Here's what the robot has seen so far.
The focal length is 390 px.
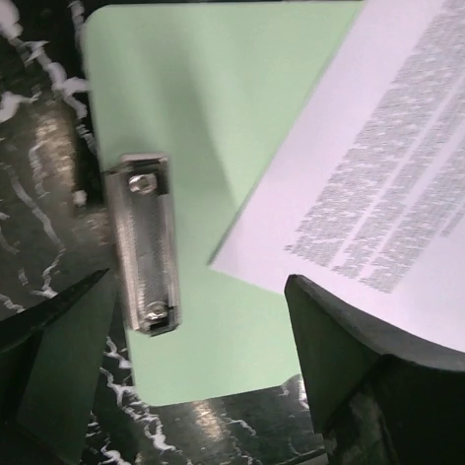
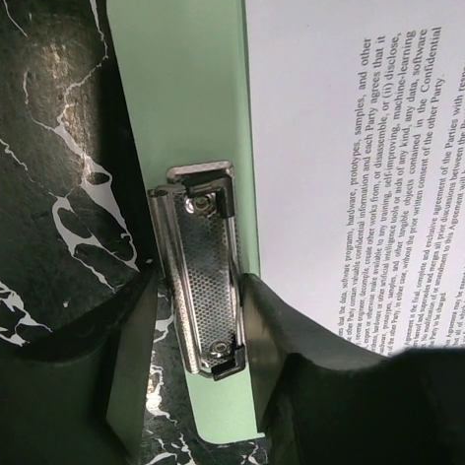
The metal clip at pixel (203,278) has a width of 1.0 inches.
